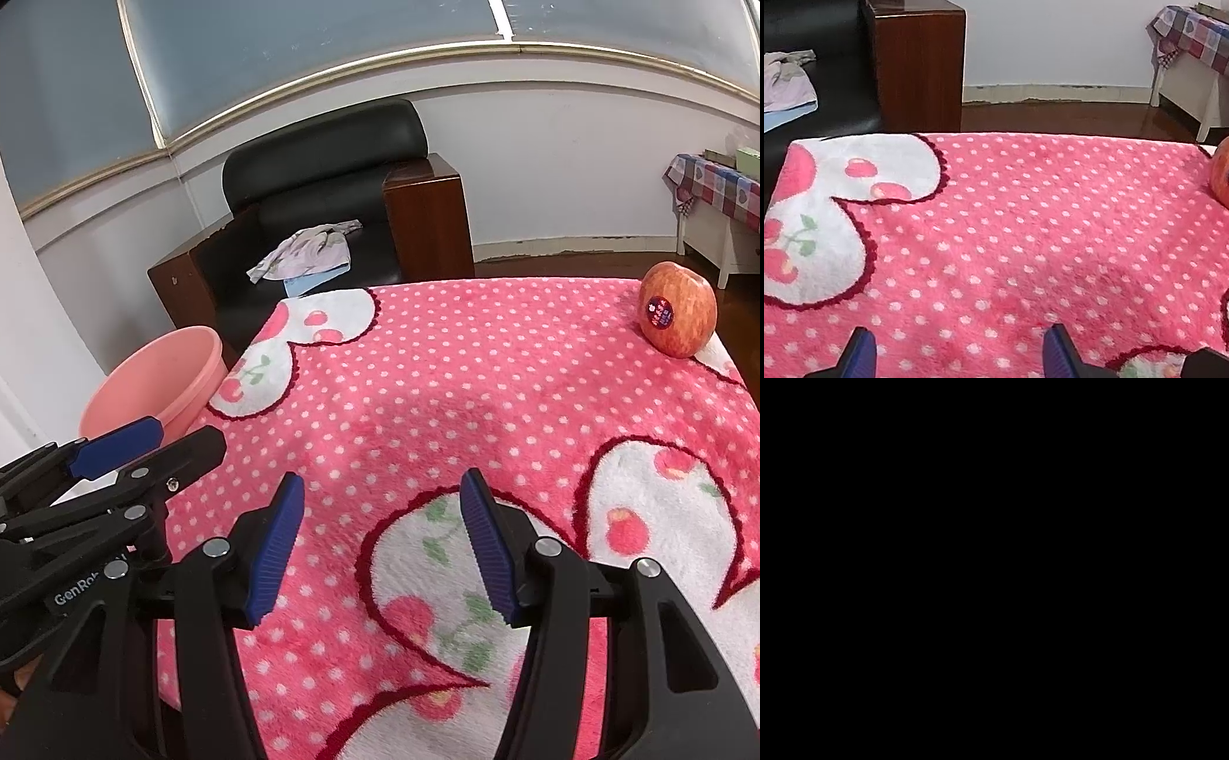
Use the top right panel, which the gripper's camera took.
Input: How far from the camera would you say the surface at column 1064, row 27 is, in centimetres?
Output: 161.6cm
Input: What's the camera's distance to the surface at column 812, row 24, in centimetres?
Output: 104.2cm
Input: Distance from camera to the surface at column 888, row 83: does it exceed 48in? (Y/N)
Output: N
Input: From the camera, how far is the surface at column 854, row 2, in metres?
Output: 1.078m
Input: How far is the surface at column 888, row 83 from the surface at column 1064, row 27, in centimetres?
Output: 108.5cm
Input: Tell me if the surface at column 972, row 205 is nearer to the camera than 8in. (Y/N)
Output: N
